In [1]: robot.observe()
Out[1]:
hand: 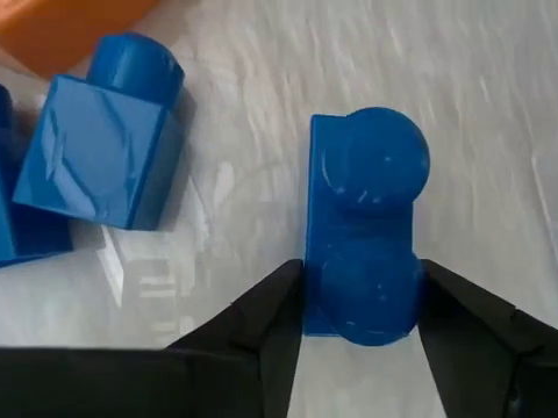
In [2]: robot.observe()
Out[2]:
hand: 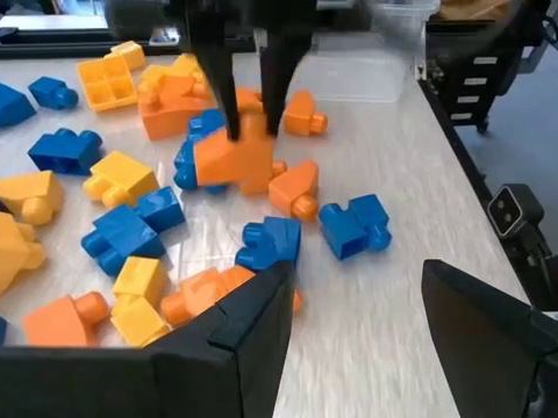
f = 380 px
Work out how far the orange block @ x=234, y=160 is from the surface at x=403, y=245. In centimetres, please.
20.4 centimeters

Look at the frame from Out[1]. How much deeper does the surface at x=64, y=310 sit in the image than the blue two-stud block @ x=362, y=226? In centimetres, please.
3.9 centimeters

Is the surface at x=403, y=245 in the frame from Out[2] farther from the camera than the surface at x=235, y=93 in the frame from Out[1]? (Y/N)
Y

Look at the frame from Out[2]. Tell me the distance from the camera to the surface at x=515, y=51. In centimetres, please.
71.2 centimeters

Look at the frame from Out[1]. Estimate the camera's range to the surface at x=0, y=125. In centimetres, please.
11.3 centimeters

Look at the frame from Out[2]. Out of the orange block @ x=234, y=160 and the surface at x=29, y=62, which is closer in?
the orange block @ x=234, y=160

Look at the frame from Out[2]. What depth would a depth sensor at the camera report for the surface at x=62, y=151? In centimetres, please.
47.6 centimeters

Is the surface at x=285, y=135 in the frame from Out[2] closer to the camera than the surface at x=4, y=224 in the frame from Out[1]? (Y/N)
N

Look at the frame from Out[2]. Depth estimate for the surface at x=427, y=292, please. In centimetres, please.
9.9 centimeters

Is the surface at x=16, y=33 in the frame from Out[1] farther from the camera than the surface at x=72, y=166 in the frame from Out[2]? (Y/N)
N

